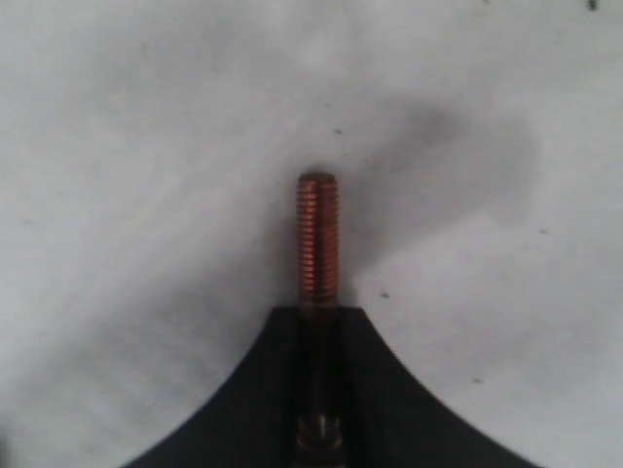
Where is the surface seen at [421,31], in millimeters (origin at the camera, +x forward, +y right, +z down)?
(112, 25, -42)

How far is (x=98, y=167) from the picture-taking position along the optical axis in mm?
107

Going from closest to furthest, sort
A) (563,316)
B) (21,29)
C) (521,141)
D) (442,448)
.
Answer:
1. (442,448)
2. (21,29)
3. (521,141)
4. (563,316)

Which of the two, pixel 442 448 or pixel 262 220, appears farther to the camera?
pixel 262 220

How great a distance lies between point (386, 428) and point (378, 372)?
17 mm

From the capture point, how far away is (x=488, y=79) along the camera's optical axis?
4.66 inches

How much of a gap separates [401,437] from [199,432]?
0.028 meters

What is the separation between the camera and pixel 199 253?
11.8 centimetres

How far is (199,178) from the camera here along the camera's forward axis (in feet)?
0.368

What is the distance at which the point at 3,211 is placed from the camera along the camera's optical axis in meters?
0.106

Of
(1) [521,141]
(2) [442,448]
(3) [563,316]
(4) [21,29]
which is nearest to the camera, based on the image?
(2) [442,448]

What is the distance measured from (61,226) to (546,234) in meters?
0.125

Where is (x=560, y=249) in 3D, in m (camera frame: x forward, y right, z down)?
(0.138, 0.071, 0.010)

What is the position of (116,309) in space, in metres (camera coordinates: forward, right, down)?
(0.118, -0.048, 0.023)

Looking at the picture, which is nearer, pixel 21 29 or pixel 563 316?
pixel 21 29

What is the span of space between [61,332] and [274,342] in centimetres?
5.7

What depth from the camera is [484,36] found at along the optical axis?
11.5 centimetres

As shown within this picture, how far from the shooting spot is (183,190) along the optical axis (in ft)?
0.368

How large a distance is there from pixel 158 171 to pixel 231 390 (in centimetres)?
5.4

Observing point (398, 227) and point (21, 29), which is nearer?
point (21, 29)

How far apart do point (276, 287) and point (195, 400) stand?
0.125 ft

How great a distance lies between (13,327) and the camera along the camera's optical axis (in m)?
0.114

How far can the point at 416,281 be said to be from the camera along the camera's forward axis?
132 millimetres
